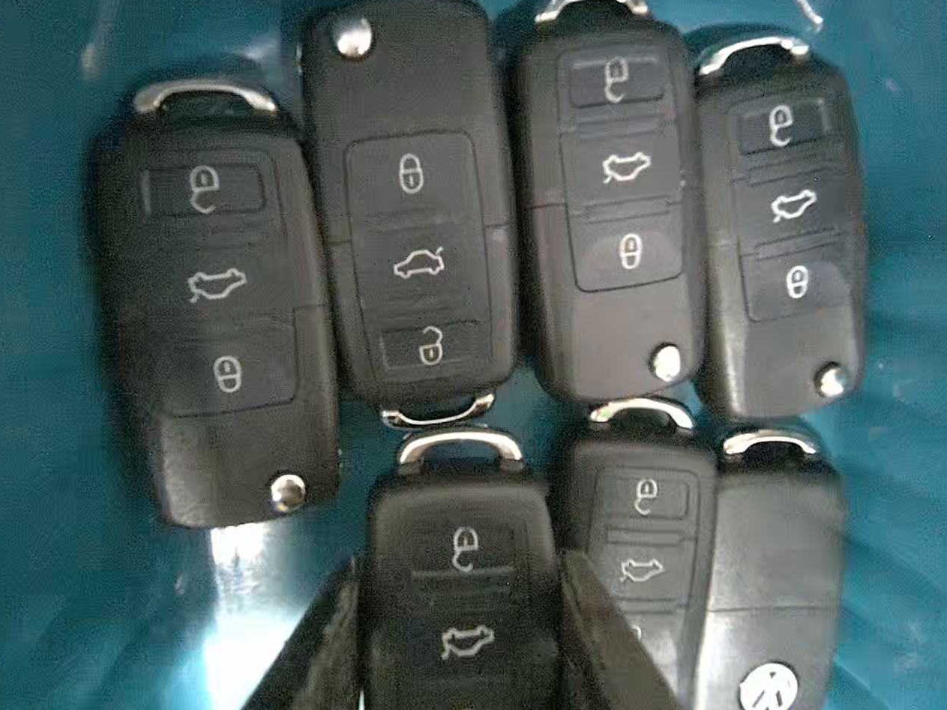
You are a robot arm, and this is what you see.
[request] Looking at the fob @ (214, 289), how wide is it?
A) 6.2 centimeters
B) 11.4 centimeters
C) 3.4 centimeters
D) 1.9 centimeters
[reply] C)
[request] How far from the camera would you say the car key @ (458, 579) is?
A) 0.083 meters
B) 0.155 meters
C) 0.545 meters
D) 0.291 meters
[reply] A)
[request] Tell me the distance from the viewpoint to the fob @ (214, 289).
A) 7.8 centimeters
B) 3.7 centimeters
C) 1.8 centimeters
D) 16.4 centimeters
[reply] A)
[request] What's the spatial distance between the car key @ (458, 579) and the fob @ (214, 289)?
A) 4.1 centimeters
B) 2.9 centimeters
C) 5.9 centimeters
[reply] C)
